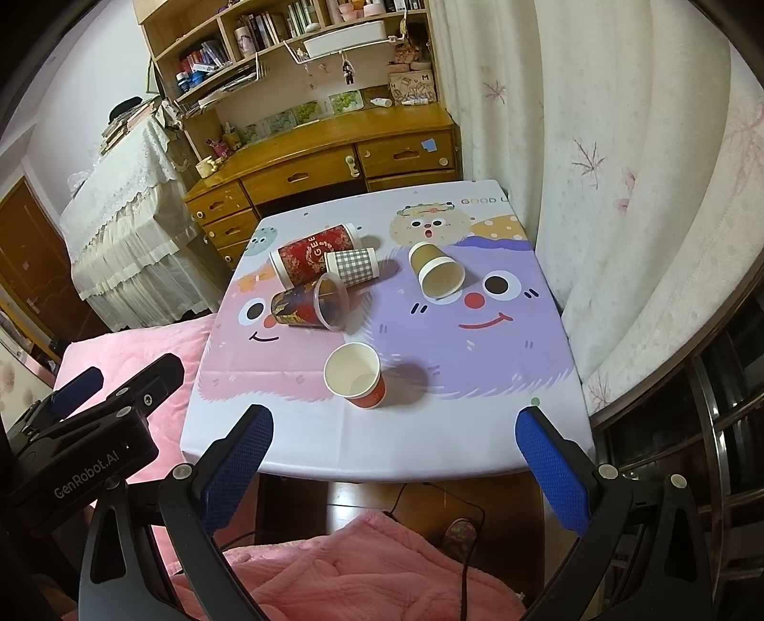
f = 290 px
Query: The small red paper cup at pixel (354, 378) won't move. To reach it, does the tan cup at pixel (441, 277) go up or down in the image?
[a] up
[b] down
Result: b
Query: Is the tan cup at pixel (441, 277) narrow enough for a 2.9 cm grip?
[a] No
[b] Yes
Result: a
